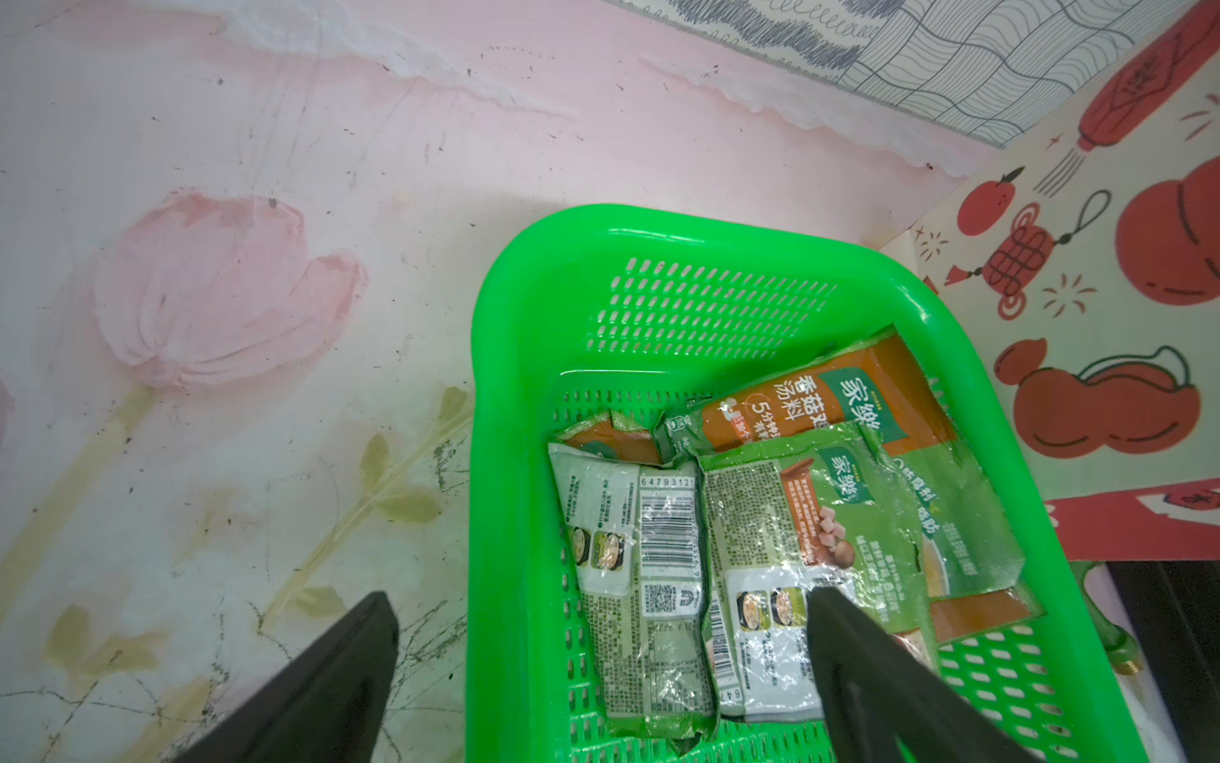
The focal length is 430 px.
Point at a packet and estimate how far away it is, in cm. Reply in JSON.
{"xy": [629, 504], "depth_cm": 21.5}
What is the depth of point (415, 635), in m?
0.193
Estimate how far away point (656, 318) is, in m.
0.238
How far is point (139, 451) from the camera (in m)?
0.185
